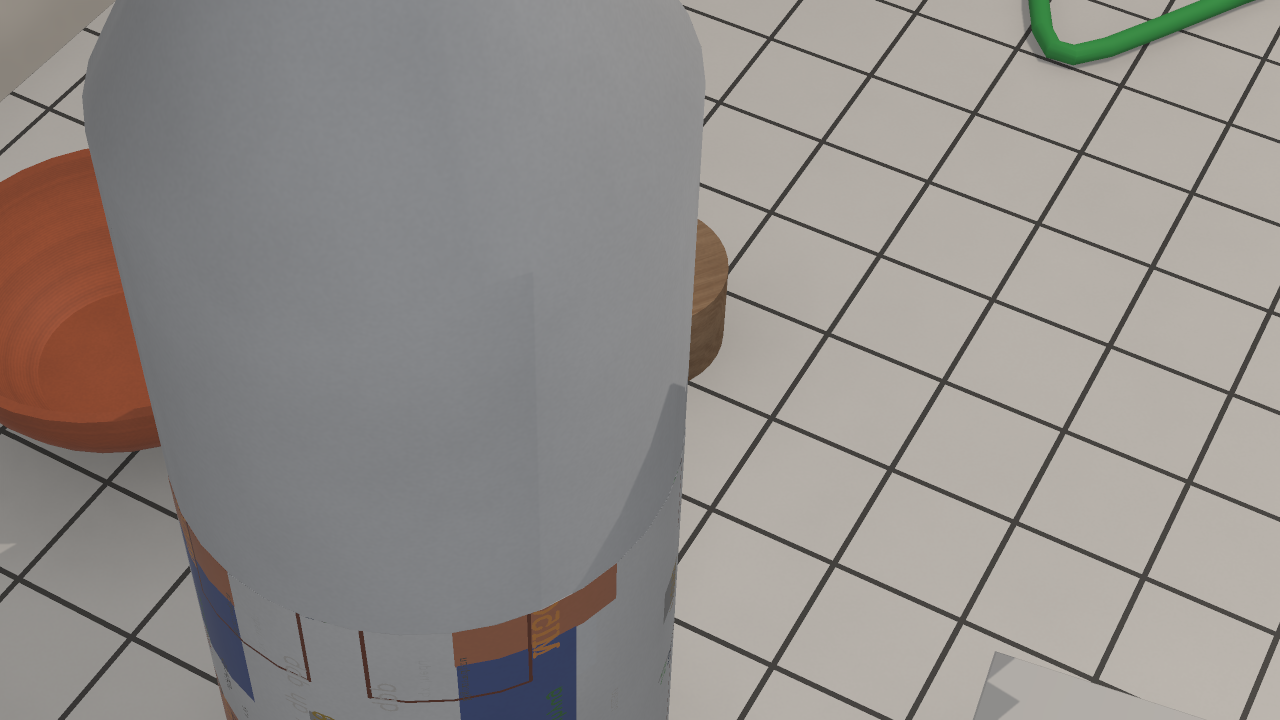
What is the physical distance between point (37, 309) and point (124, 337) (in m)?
0.025

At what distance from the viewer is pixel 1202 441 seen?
1.824 feet

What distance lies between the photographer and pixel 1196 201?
24.27 inches

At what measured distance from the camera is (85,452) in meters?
0.546

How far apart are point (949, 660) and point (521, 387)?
24.9 cm

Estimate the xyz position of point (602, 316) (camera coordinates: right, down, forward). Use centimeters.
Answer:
(-0.5, -0.6, 28.8)

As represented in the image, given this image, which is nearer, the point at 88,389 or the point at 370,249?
the point at 370,249

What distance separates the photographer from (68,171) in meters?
0.565

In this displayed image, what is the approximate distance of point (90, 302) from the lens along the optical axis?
0.575 m

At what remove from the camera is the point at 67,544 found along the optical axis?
52.6 cm

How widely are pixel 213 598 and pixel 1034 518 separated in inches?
10.12

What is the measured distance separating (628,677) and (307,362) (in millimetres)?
113

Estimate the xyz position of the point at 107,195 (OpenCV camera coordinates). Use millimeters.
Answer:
(-73, -22, 285)

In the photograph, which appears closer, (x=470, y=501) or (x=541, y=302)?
(x=541, y=302)

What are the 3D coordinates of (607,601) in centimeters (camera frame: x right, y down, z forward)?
(-0.5, 4.0, 34.2)

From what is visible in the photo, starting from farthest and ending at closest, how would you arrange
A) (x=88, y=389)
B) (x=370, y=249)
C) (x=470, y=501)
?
1. (x=88, y=389)
2. (x=470, y=501)
3. (x=370, y=249)

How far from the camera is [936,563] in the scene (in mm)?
528

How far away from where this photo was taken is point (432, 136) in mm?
261

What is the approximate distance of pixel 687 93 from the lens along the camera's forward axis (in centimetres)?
28.9

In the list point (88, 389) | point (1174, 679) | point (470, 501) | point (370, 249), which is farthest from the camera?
point (88, 389)

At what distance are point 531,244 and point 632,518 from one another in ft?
0.246

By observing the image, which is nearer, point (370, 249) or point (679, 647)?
point (370, 249)

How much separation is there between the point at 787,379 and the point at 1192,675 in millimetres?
133
